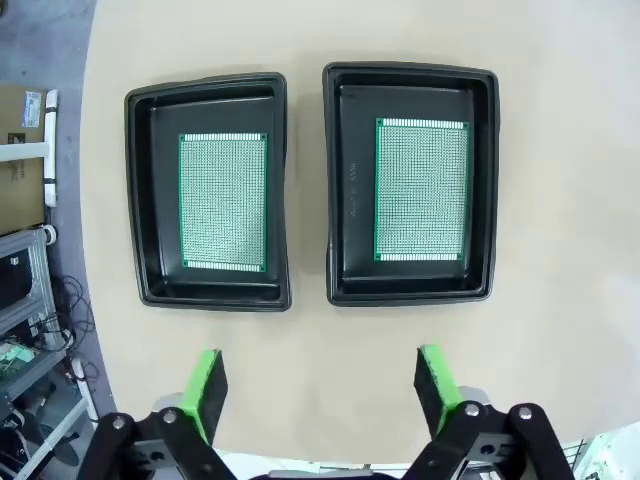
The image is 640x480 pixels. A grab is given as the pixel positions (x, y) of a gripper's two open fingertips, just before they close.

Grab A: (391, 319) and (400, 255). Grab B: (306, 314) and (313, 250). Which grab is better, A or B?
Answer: A

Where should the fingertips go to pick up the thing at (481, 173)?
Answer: [[315, 185], [355, 184]]

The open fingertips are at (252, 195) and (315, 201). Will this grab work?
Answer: Yes

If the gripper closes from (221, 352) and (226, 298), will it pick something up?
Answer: No

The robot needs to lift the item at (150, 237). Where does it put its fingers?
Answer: [[125, 198], [171, 196]]

